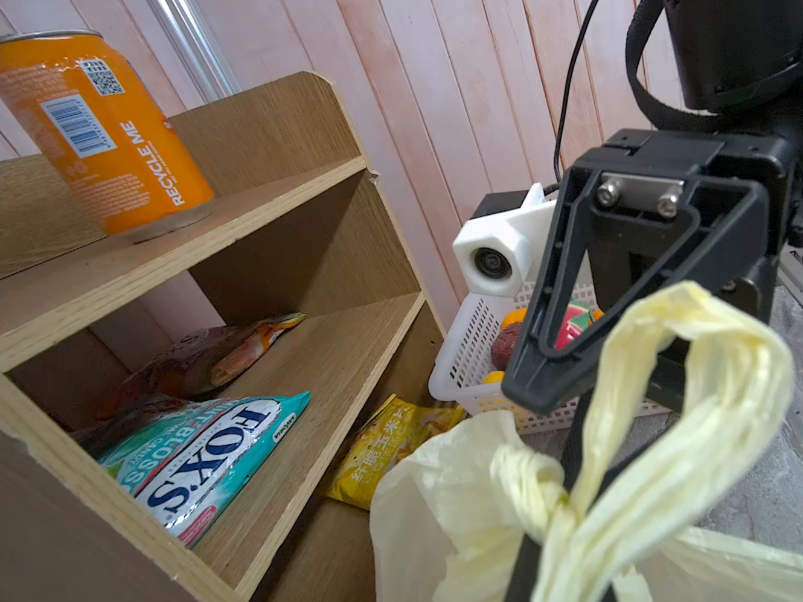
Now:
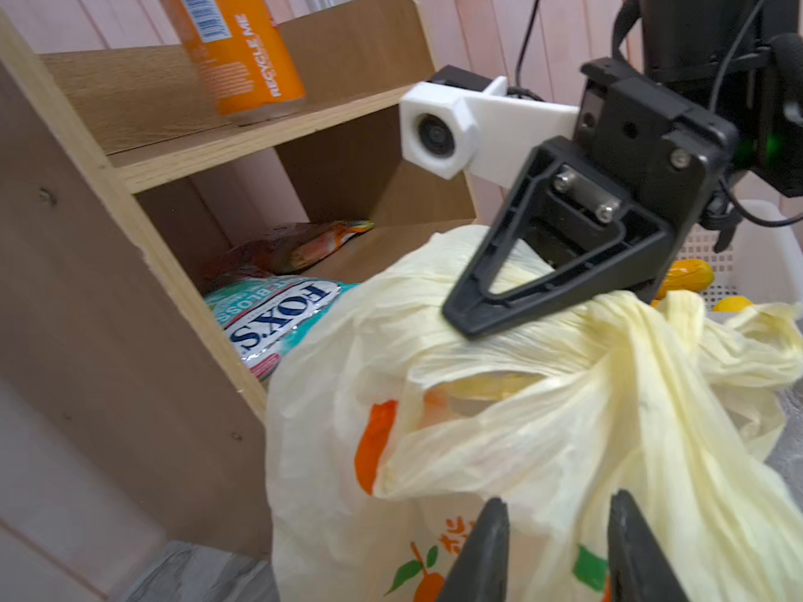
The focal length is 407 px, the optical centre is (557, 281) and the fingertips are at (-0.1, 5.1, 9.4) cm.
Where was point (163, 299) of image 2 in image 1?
[57, 492]
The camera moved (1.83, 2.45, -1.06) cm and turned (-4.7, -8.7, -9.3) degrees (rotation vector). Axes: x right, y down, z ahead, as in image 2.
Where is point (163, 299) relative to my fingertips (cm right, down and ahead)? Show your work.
Same point in image 1: (57, 492)
Lens distortion: small, but non-square pixels can throw off triangulation
Depth ≈ 20.3 cm
Right of the camera = (x − centre x) × depth / focal length = (163 − 557) × 20.3 / 407 = -19.7 cm
Down from the camera = (y − centre y) × depth / focal length = (299 − 281) × 20.3 / 407 = 0.9 cm
From the fingertips = (right, down, depth) − fingertips = (-19.7, 0.9, 20.3) − (-0.1, 5.1, 9.4) = (-19.6, -4.2, 10.9) cm
If I closed now, would that point be between the fingertips? no
